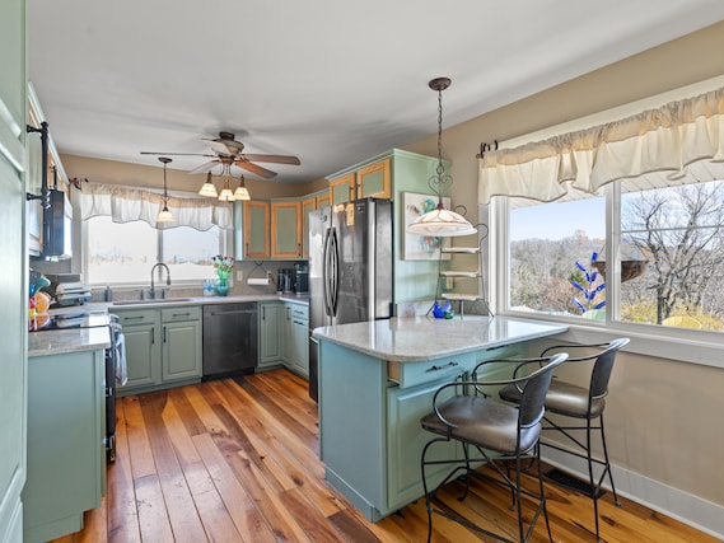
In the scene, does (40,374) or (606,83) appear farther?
(606,83)

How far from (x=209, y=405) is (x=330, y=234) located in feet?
6.35

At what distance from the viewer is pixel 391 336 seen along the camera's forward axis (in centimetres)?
216

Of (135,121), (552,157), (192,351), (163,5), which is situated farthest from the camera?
(192,351)

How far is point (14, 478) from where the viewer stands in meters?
0.72

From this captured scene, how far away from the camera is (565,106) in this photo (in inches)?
98.2

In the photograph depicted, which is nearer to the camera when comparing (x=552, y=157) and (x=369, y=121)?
(x=552, y=157)

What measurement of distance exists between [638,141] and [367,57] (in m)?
1.57

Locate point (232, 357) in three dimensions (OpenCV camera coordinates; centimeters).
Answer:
(-147, 98, 417)

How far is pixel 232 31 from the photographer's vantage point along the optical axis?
6.20ft

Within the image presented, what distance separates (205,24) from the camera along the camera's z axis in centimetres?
183

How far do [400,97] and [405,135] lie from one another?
768mm

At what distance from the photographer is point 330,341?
2.13 m

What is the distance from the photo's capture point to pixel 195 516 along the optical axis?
1.93 metres

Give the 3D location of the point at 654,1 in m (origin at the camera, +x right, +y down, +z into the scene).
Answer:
(1.33, -1.23, 1.78)

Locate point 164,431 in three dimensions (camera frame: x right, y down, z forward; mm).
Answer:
(-1545, 1253, 2861)

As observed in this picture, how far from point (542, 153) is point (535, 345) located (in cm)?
130

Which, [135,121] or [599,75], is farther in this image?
[135,121]

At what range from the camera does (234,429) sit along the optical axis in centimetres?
292

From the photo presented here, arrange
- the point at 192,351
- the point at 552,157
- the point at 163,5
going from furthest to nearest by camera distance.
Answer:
the point at 192,351, the point at 552,157, the point at 163,5

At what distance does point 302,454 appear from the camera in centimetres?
256

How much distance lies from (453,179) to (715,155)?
164 centimetres

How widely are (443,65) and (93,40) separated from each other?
1.93 metres
